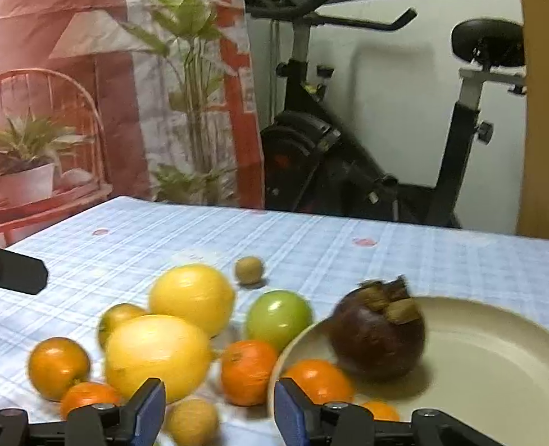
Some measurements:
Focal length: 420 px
Depth of the cream plate at [518, 379] minus depth of the spot at [529, 418]?
A) 1.0 cm
B) 3.0 cm
C) 1.7 cm
B

Depth of the spot at [295, 31] minus depth of the green apple at [279, 319]?
A) 305.0 cm
B) 96.6 cm
C) 171.7 cm
B

Depth of the spot at [548, 211] minus depth of the dark purple mangosteen at [379, 332]?
A) 20.0 cm
B) 7.2 cm
C) 33.4 cm
D) 12.0 cm
C

Depth of the spot at [313, 24] minus depth of the spot at [493, 263]?
A) 80.9 cm
B) 54.3 cm
C) 120.6 cm
A

which is nearer, the spot at [158, 267] or the spot at [518, 9]
A) the spot at [158, 267]
B) the spot at [518, 9]
A

Judging from the image, how far is the cream plate at [518, 379] from the green apple at [279, 319]?
A) 7.6 cm
B) 16.2 cm
C) 3.6 cm
B

